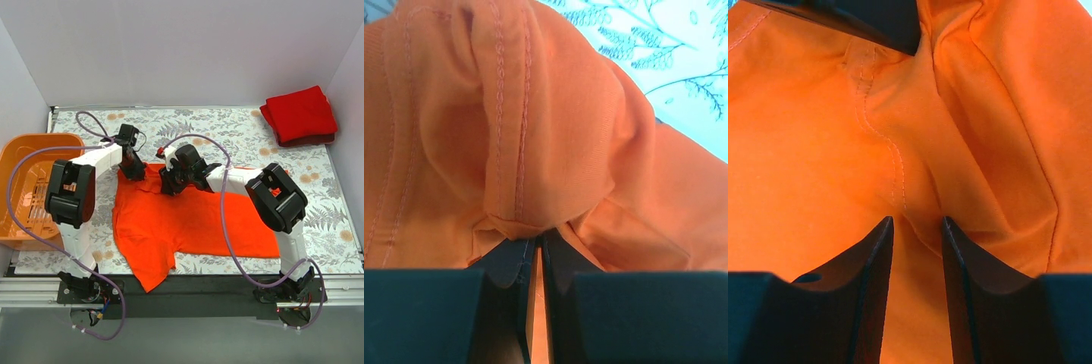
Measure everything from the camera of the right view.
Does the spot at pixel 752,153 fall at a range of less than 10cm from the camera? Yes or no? no
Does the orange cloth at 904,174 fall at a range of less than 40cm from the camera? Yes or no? yes
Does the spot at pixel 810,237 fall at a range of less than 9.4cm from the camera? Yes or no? no
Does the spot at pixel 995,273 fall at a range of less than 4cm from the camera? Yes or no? no
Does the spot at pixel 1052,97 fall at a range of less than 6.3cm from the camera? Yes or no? no
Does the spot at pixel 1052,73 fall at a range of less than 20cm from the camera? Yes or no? yes
